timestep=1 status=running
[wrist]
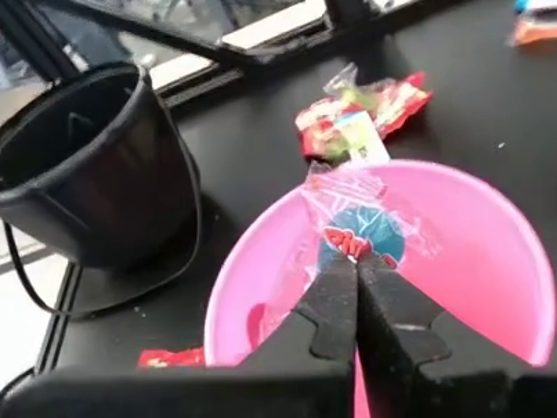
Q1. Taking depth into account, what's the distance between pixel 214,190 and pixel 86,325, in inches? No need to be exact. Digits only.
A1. 7

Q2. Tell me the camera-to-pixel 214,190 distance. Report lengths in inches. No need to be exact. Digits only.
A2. 18

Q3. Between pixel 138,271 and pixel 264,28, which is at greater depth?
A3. pixel 264,28

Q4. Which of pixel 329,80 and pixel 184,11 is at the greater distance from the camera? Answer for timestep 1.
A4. pixel 184,11

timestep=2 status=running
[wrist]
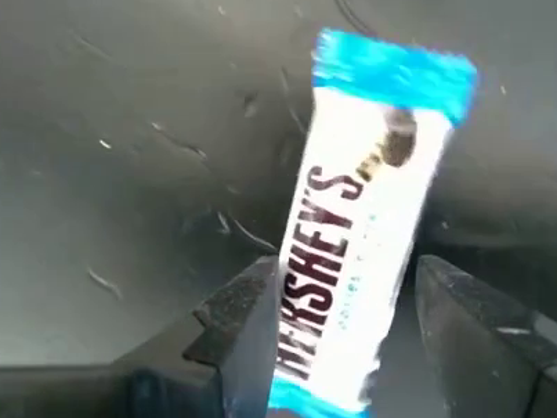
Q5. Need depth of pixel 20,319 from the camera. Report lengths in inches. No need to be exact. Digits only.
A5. 5

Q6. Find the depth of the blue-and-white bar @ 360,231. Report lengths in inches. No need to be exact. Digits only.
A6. 4

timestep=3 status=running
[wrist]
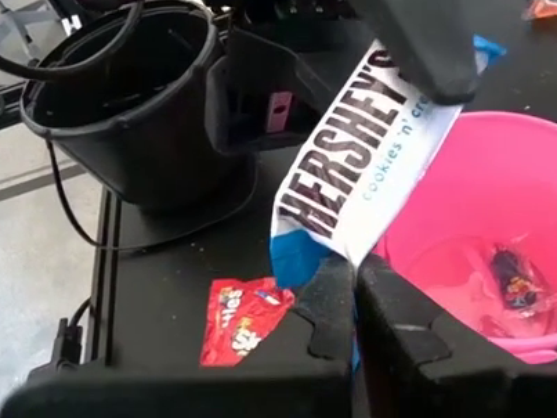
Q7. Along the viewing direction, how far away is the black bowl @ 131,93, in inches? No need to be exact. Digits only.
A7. 19

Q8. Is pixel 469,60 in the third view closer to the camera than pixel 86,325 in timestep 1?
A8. yep

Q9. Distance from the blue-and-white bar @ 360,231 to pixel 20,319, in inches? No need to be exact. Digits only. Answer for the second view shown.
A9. 4

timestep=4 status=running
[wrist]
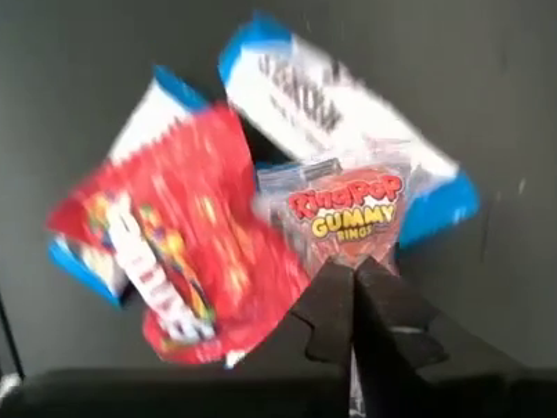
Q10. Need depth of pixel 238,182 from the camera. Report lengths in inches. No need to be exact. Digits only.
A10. 5

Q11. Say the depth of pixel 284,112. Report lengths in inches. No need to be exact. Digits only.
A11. 6

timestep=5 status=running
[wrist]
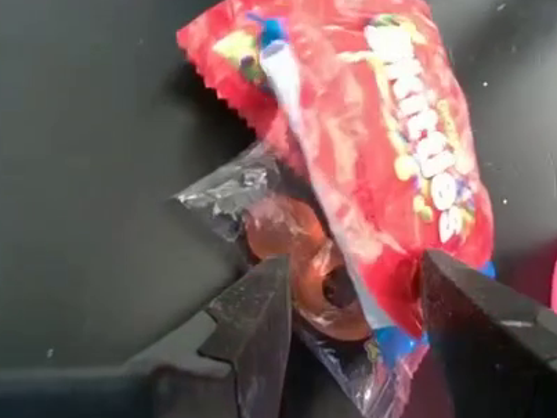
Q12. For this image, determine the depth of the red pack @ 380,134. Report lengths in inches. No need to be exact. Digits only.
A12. 4

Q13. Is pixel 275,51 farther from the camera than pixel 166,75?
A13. nope

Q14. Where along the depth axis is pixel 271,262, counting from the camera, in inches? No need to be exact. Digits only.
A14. 4

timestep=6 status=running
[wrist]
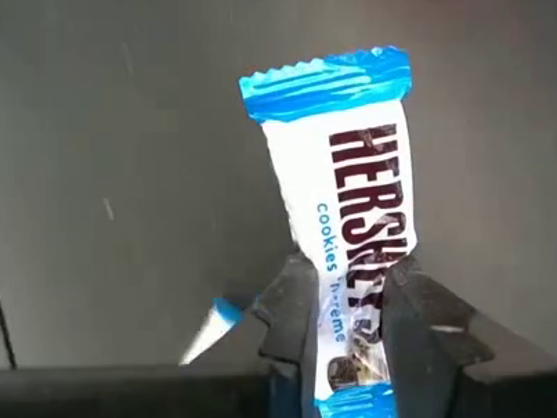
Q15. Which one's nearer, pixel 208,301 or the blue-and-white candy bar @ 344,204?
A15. blue-and-white candy bar @ 344,204

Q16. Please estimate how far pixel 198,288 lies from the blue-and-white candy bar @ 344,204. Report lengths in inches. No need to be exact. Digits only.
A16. 5

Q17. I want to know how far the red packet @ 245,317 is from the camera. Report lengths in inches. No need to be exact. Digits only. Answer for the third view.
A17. 13

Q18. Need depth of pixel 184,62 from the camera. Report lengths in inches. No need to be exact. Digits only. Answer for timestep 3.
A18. 18

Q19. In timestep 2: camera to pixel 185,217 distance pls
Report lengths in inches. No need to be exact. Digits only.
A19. 5

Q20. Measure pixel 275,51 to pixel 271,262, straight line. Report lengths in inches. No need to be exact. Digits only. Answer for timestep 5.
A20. 2

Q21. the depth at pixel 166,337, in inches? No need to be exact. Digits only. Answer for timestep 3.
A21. 15

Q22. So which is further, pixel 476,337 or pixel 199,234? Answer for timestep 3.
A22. pixel 199,234

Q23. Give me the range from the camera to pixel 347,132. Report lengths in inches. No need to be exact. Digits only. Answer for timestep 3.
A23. 4

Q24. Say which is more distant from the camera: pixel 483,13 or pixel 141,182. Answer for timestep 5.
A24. pixel 483,13

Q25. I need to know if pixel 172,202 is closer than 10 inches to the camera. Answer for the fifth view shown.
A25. yep

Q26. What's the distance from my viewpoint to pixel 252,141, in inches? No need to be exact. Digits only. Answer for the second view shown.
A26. 4

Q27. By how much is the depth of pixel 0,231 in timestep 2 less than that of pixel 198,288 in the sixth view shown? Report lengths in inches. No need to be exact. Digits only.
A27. 3

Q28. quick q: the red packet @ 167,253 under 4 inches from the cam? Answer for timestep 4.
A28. nope

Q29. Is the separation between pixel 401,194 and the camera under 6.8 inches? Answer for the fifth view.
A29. yep

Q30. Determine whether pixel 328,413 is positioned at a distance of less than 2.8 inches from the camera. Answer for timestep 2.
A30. nope

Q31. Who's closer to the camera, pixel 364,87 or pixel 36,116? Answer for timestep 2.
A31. pixel 364,87

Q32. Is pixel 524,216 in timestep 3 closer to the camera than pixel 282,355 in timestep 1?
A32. nope

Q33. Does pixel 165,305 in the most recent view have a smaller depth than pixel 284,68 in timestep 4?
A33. nope

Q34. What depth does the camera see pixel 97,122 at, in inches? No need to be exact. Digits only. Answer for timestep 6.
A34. 8

